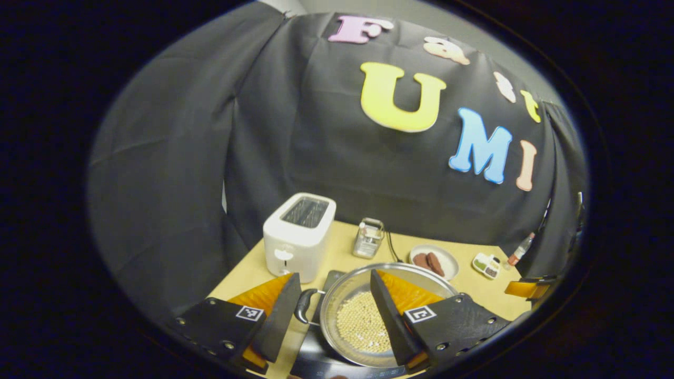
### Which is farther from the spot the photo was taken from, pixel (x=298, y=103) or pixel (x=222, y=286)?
Of the pair pixel (x=298, y=103) and pixel (x=222, y=286), the one farther out is pixel (x=298, y=103).

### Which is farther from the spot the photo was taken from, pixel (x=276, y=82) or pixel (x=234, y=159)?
Of the pair pixel (x=276, y=82) and pixel (x=234, y=159), the one farther out is pixel (x=234, y=159).

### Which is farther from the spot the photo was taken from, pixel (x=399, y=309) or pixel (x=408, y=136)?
Of the pair pixel (x=399, y=309) and pixel (x=408, y=136), the one farther out is pixel (x=408, y=136).

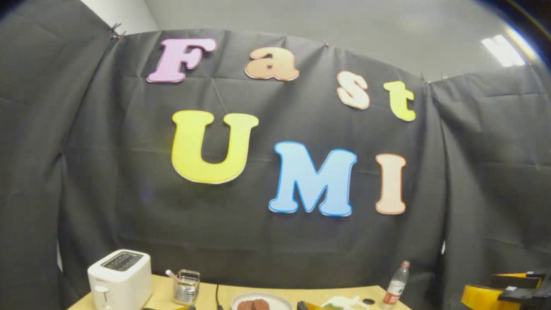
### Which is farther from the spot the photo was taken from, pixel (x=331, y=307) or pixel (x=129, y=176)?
Of the pair pixel (x=331, y=307) and pixel (x=129, y=176), the one farther out is pixel (x=129, y=176).

